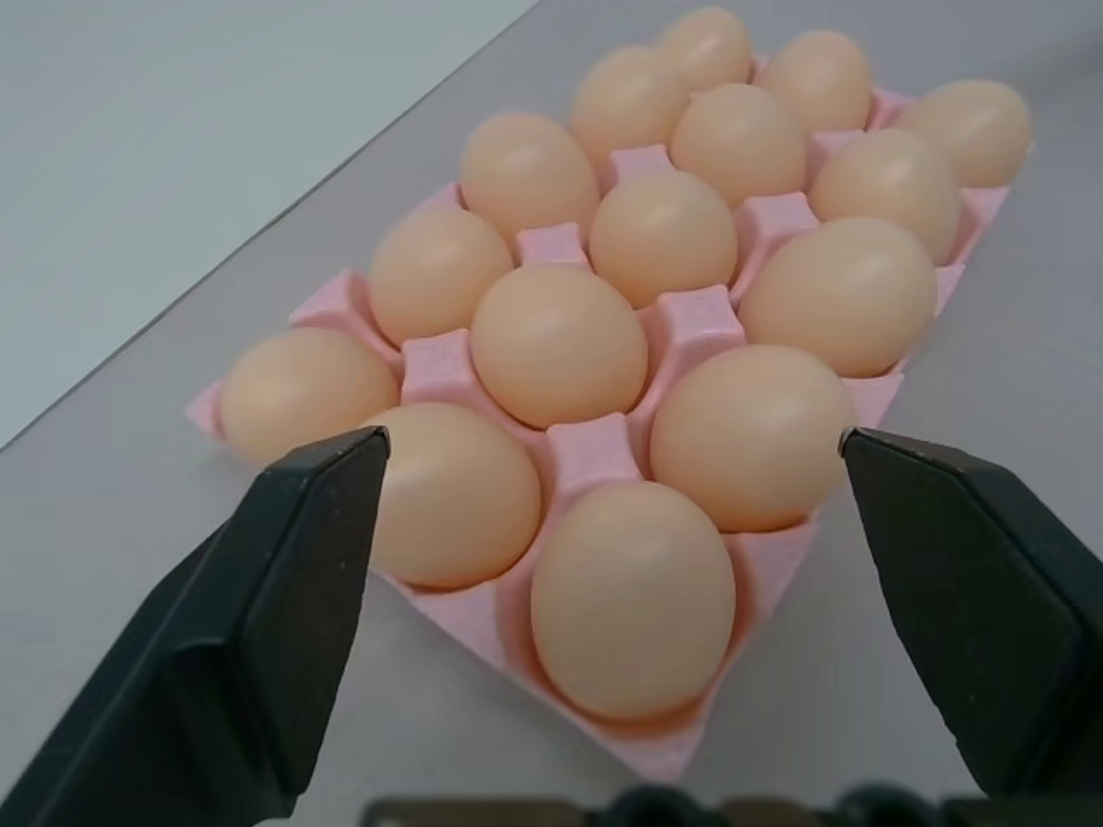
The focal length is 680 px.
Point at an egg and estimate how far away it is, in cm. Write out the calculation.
Location: (633, 581)
Edge pixels: (633, 483), (633, 719)
Size in the image = 719 - 483 = 236 px
Physical size ≈ 4.1 cm
Depth = focal length · physical size / size in the image = 680 · 4.1 / 236 = 11.8 cm
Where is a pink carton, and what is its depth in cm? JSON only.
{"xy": [579, 457], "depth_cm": 14.2}
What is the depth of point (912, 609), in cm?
8.4
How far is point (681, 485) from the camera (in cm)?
14.1
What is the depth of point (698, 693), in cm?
11.9
